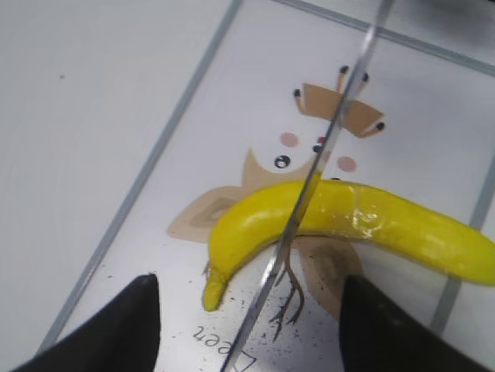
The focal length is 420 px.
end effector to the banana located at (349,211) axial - 13.0 cm.
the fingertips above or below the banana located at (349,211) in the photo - Below.
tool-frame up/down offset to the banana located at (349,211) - Down: 2.5 cm.
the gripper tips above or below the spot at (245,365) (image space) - Above.
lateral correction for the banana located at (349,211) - Right: 6.1 cm.
